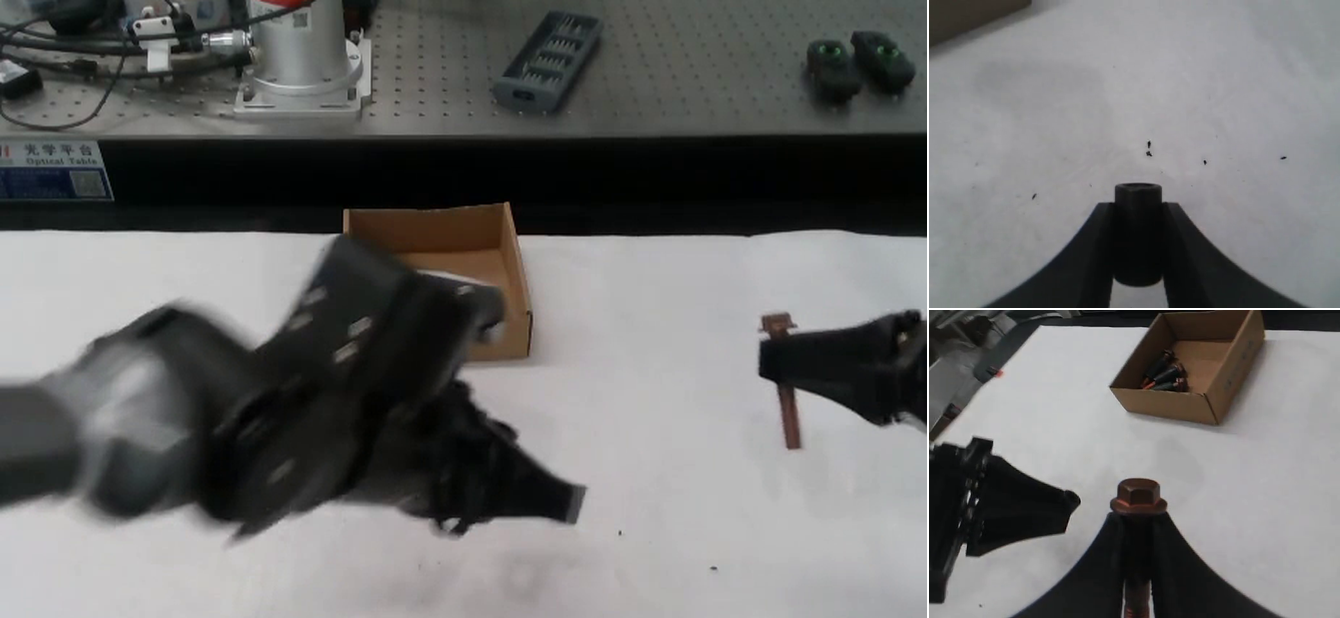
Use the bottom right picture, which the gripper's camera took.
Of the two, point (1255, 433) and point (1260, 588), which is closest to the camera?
point (1260, 588)
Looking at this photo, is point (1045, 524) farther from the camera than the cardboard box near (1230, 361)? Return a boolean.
false
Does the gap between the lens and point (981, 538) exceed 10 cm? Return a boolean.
true
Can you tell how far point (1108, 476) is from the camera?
roughly 37.7 cm
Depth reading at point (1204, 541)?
roughly 27.9 cm
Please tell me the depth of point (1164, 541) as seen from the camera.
roughly 9.8 cm
